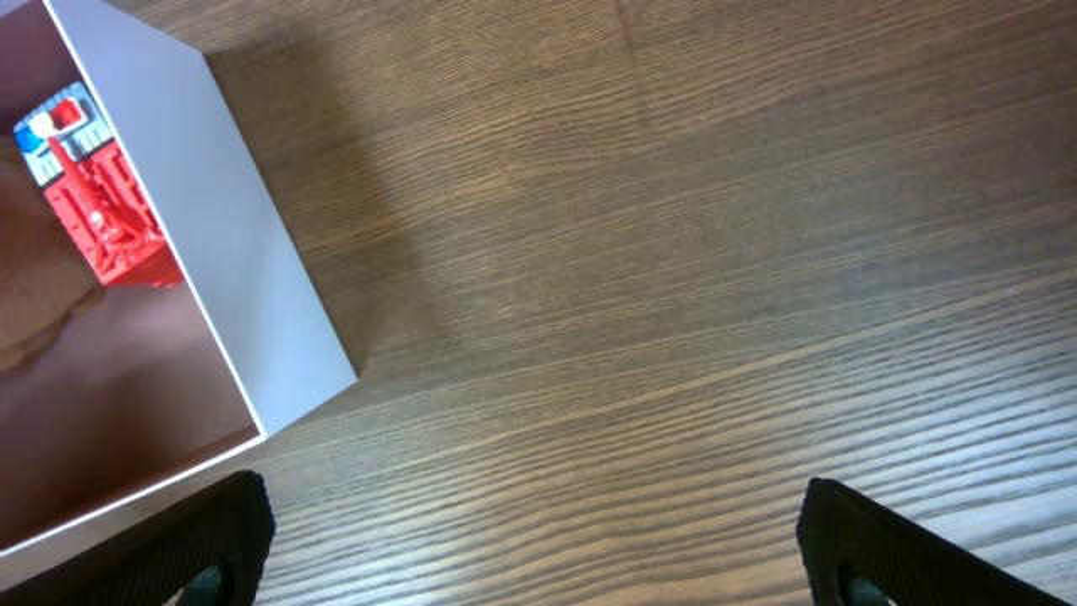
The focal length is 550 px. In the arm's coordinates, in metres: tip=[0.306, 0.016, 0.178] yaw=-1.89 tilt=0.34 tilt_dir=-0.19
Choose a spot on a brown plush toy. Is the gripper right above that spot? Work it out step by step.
Brown plush toy: at (51, 287)
Where the gripper would land: (552, 334)
Gap right in the picture ≈ -0.232 m
Gap up in the picture ≈ 0.027 m
Picture right, in the arm's axes = (cos(yaw), sin(yaw)) = (cos(-1.89), sin(-1.89)) = (-0.314, -0.949)
Picture up, in the arm's axes = (-sin(yaw), cos(yaw)) = (0.949, -0.314)
Move = gap right × picture right + gap up × picture up = -0.232 × (-0.314, -0.949) + 0.027 × (0.949, -0.314) = (0.098, 0.212) m
Goal = tip + move = (0.306, 0.016) + (0.098, 0.212) = (0.404, 0.228) m
Length of the move = √(0.098² + 0.212²) = 0.234 m
Lined up (within 0.02 m)? 0.234 ≥ 0.02, so no
